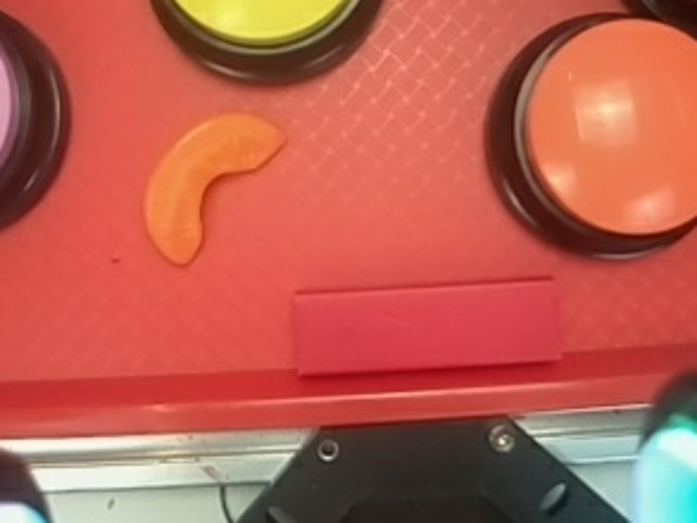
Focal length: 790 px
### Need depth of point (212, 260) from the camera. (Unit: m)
Around 0.283 meters.

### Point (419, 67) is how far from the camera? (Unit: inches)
Around 11.1 inches.

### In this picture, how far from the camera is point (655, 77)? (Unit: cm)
Around 25.0 centimeters.

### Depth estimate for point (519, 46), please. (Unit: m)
Around 0.282 meters.

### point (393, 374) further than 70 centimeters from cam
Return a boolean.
False

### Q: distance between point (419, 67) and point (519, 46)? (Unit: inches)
Around 1.5 inches.

